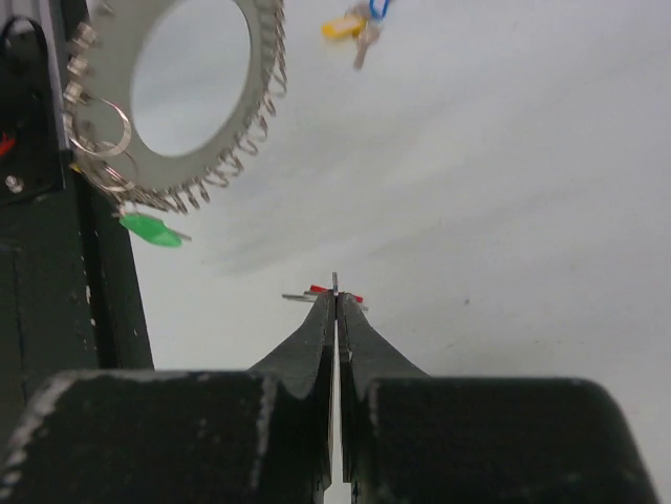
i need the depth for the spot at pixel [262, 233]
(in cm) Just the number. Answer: 34.7
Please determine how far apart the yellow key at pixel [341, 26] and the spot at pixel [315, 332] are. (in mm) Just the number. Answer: 384
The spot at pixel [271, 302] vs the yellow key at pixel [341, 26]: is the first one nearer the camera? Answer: Yes.
